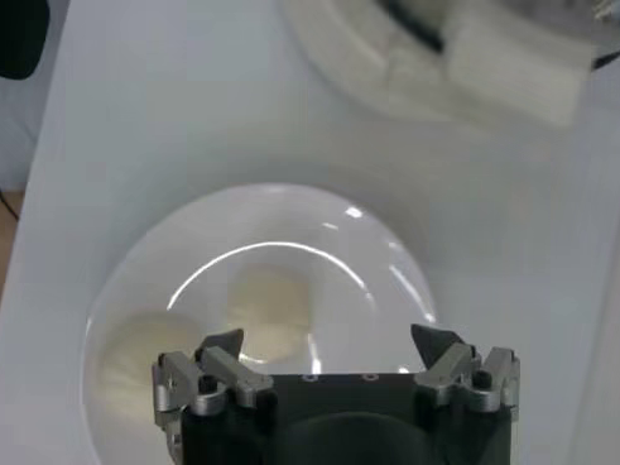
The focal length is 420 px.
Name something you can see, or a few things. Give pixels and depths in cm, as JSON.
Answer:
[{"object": "bun", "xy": [272, 311], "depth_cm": 37.6}]

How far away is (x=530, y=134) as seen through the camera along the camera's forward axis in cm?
43.7

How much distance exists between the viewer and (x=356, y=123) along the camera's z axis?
39.6 cm

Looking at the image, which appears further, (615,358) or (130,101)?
(615,358)

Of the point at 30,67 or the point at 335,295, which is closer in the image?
the point at 335,295

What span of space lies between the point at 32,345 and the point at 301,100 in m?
0.311

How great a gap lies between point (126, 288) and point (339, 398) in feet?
0.808

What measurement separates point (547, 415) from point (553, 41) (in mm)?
410

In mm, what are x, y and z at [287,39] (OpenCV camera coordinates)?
(-21, -175, 380)

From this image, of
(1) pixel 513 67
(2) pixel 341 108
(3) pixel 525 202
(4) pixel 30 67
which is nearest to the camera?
(1) pixel 513 67

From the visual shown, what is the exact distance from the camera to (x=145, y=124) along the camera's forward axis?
0.355 metres

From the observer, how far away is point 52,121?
340 millimetres

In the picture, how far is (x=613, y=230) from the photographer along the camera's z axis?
0.462 metres

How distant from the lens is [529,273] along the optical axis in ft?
1.443

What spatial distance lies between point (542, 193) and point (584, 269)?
10.0cm

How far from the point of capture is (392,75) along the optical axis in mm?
262

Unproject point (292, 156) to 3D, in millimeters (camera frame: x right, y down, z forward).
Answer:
(-16, -70, 383)

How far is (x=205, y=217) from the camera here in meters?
0.347
